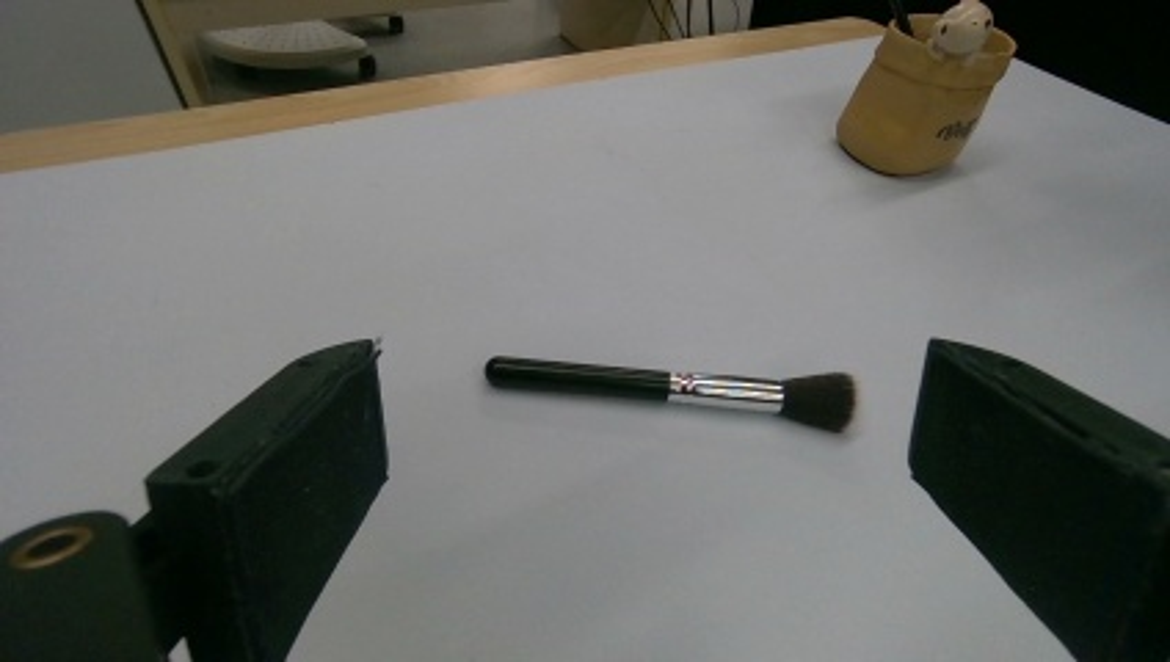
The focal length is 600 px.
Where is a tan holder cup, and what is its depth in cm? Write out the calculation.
Location: (920, 97)
Endpoints: (871, 64), (975, 120)
Size in pixels = sqrt((975 - 871)^2 + (120 - 64)^2) = 118 px
Physical size: about 7.2 cm
Distance = focal length * physical size / size in pixels = 600 * 7.2 / 118 = 36.6 cm
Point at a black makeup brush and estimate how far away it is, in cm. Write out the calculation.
Location: (815, 398)
Endpoints: (494, 385), (855, 403)
Size in pixels = sqrt((855 - 494)^2 + (403 - 385)^2) = 361 px
Physical size: about 14.3 cm
Distance = focal length * physical size / size in pixels = 600 * 14.3 / 361 = 23.8 cm
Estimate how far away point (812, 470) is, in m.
0.226
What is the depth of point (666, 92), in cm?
44.9
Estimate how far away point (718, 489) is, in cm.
21.8
